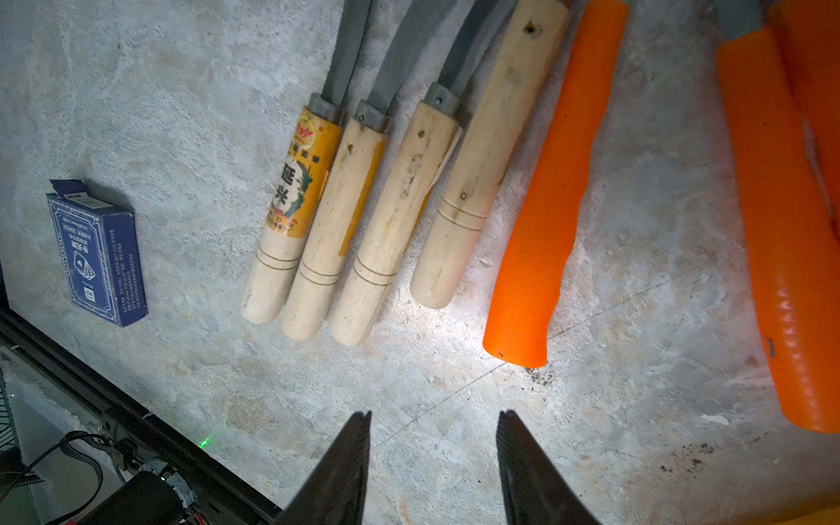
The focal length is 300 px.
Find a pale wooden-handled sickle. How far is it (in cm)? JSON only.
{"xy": [540, 17], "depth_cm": 10.7}
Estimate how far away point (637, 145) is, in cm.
12.4
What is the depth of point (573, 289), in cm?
14.7
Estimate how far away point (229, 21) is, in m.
0.163
